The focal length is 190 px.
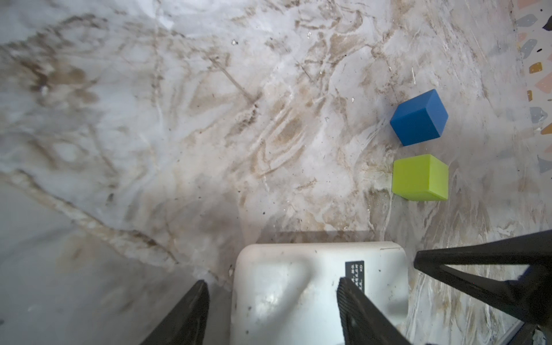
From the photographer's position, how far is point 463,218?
23.7 centimetres

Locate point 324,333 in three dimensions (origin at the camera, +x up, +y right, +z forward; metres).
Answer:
(-0.079, 0.029, 0.108)

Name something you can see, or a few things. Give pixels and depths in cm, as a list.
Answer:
- remote control (298, 284): 10.3 cm
- green cube (420, 177): 15.9 cm
- blue cube (418, 118): 16.7 cm

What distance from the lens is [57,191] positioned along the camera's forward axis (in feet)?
0.257

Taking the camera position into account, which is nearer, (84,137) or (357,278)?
(84,137)

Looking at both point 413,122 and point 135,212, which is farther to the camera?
point 413,122

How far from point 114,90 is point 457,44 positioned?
0.413 meters

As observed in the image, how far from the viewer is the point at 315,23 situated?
0.502 ft

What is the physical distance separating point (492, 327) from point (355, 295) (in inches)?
13.00

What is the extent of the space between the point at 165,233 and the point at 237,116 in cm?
7.1

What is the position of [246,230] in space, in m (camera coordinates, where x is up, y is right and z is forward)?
(-0.027, -0.015, 0.112)

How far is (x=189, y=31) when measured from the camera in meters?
0.108

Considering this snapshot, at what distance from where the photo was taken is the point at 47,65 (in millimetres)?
80

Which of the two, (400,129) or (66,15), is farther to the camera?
(400,129)

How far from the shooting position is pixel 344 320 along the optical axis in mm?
86

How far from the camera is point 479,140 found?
11.16 inches

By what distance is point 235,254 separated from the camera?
10.8 centimetres

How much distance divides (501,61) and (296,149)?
0.516 meters
